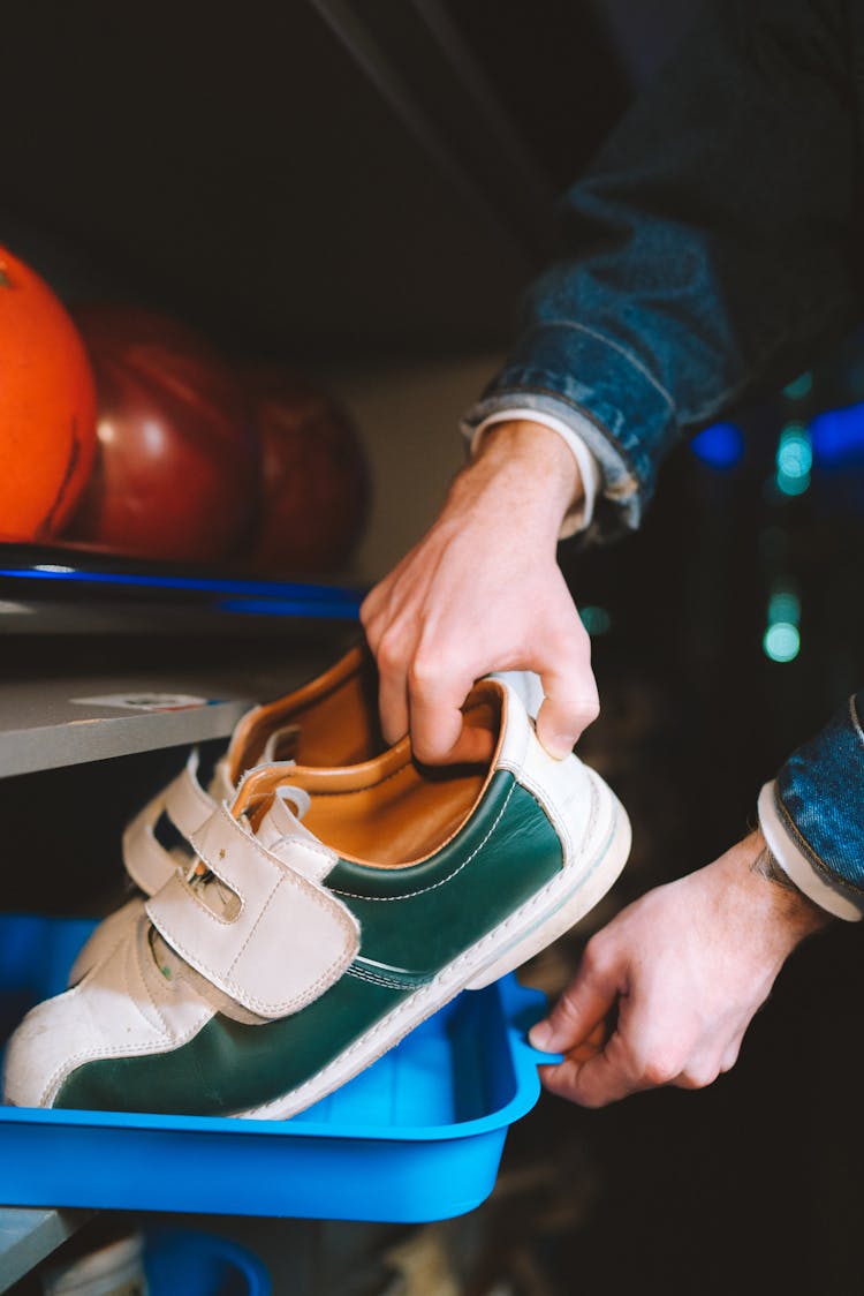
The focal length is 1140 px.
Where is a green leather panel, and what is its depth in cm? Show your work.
Location: (388, 939)
Endpoints: (59, 1106), (548, 826)
Apparent size = √((548 - 59)² + (1106 - 826)²) = 563 px
True size ≈ 25.1 cm
Depth = focal length · true size / apparent size = 1140 · 25.1 / 563 = 50.8 cm
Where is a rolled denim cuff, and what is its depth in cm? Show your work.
Location: (591, 411)
Endpoints: (527, 333), (653, 489)
Apparent size = √((653 - 527)² + (489 - 333)²) = 201 px
True size ≈ 10.9 cm
Depth = focal length · true size / apparent size = 1140 · 10.9 / 201 = 61.8 cm
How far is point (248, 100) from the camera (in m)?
0.680
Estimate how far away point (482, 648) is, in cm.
52.6
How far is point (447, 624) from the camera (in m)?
0.528
